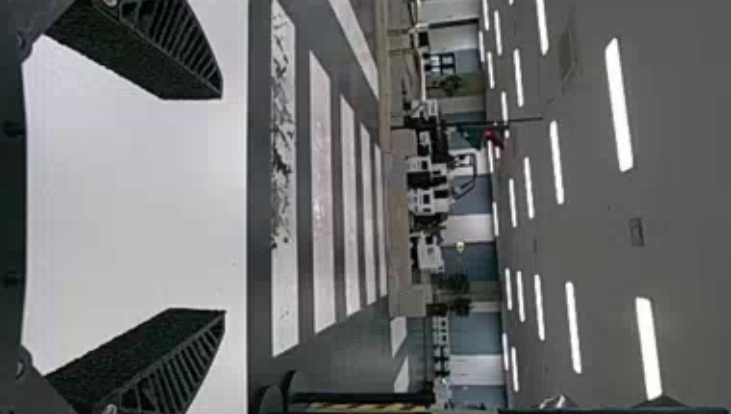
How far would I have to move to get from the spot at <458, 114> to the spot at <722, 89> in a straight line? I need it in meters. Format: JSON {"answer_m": 12.34}
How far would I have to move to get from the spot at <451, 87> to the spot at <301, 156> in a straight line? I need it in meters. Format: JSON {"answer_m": 12.33}
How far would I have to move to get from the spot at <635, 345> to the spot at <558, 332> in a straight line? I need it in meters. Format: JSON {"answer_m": 3.08}
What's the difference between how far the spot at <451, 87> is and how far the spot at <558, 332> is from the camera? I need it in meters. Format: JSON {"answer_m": 7.51}
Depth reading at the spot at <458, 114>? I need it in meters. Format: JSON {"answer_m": 14.46}
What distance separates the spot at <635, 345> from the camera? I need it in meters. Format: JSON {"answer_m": 3.86}
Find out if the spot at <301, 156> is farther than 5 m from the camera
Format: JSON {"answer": false}
